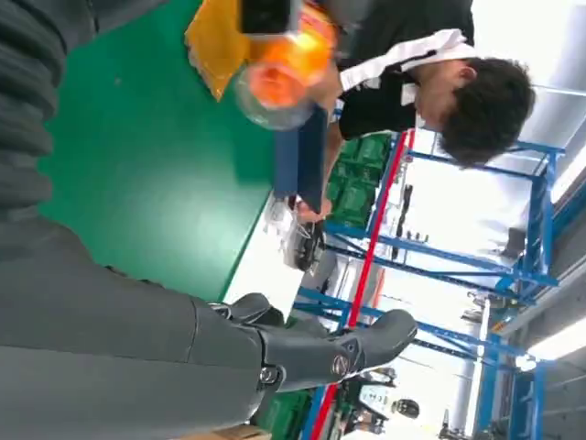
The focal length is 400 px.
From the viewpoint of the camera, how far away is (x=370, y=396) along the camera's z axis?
8.672 ft

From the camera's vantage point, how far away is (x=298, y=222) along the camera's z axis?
109.1 cm

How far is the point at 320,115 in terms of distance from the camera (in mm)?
755

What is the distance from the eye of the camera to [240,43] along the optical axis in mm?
639

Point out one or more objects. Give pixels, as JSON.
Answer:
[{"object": "green mat", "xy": [151, 156]}]

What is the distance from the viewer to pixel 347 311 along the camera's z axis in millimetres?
2034

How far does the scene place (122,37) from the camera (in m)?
0.429

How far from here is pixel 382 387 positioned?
8.725 feet

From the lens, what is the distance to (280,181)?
0.891m
